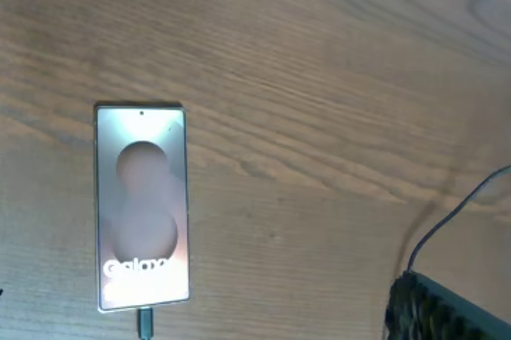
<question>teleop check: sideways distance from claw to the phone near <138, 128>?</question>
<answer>Left 4.3 cm</answer>
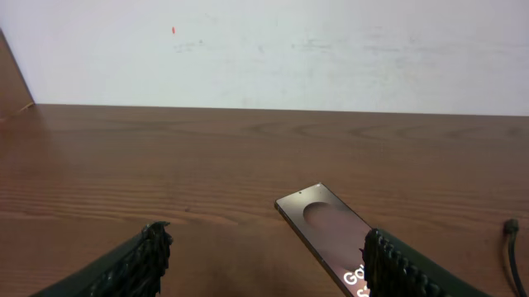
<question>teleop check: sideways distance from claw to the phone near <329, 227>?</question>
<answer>Right 7.2 cm</answer>
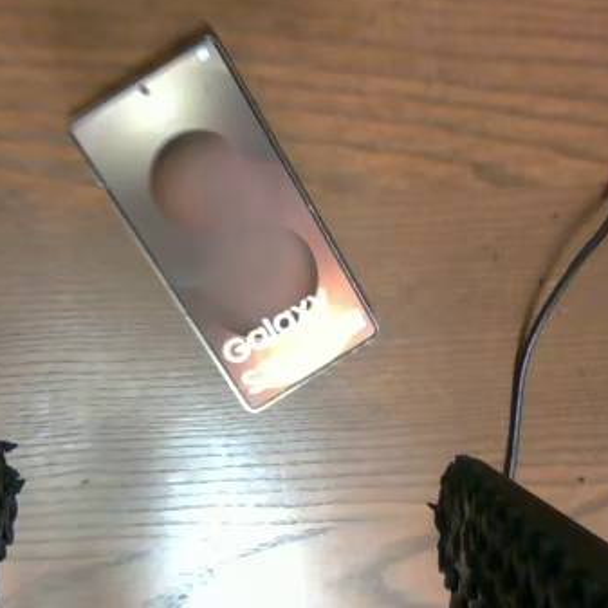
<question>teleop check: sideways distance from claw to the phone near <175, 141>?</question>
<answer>Left 2.2 cm</answer>
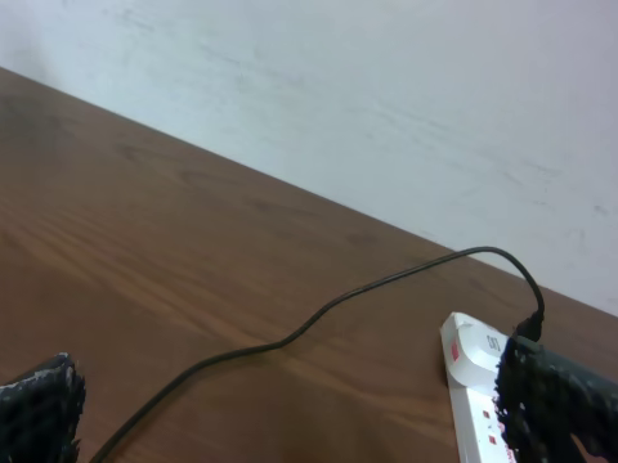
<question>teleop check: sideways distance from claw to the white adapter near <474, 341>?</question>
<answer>Right 15.7 cm</answer>
